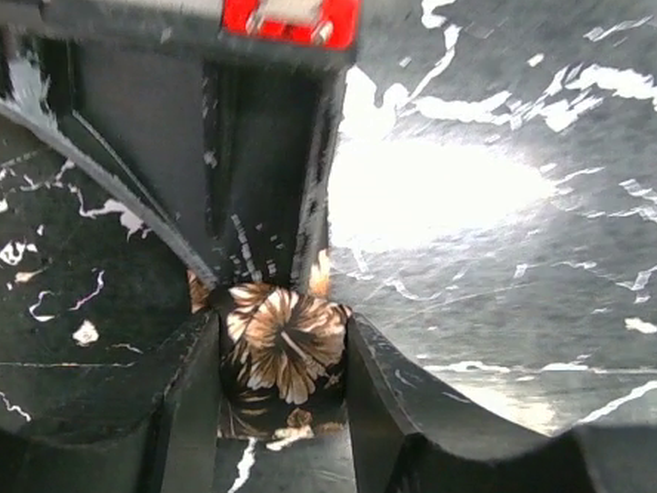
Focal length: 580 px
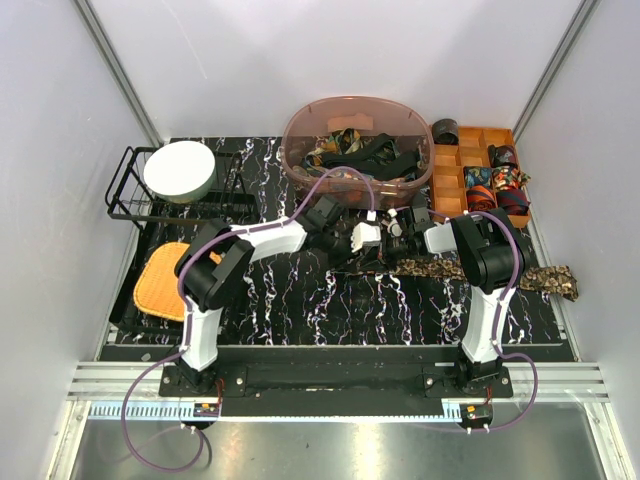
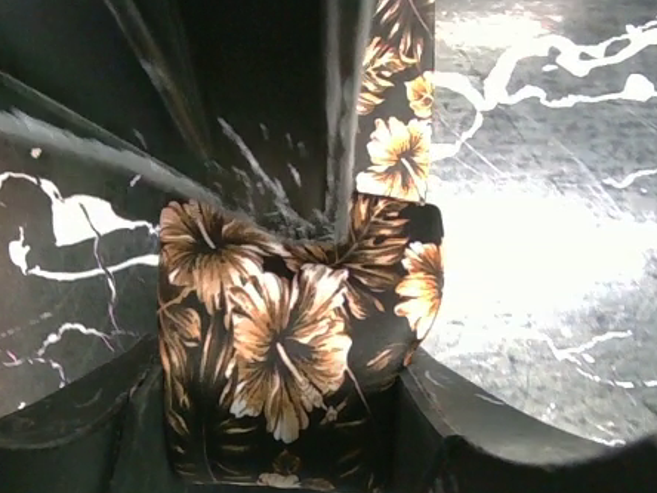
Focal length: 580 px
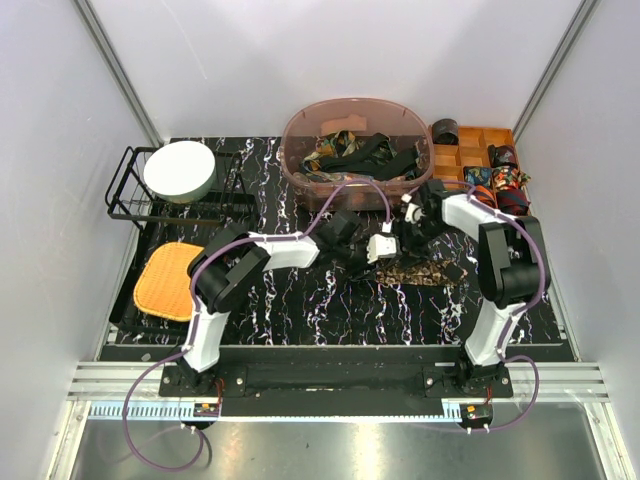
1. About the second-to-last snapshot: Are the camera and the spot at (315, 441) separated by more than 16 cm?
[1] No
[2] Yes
1
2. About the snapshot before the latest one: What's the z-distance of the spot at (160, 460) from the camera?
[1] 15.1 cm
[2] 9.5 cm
2
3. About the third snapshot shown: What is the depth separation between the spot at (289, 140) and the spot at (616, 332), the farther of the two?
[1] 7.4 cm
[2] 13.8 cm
1
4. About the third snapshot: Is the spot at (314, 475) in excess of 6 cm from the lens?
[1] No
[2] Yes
2
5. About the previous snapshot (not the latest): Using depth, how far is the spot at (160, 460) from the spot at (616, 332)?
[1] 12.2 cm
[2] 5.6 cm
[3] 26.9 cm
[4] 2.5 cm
1
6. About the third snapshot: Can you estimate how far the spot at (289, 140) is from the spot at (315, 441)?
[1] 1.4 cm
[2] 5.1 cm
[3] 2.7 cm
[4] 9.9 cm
2
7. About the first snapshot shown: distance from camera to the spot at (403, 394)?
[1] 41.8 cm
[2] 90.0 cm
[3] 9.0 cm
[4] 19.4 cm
3
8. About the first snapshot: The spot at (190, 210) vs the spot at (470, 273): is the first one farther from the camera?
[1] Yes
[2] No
2
